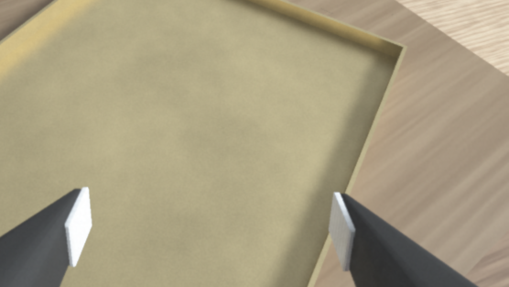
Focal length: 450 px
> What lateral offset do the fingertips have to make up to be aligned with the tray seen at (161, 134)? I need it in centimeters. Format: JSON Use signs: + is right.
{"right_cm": -2.6}
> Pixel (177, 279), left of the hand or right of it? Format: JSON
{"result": "left"}
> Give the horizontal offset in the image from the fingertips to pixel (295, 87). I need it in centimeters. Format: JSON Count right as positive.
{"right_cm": 4.6}
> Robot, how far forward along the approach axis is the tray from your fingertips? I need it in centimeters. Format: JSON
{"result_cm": 9.7}
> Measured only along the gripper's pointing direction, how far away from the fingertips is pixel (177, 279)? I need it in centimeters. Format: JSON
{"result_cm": 3.5}
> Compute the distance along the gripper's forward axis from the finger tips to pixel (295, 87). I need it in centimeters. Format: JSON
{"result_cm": 12.9}
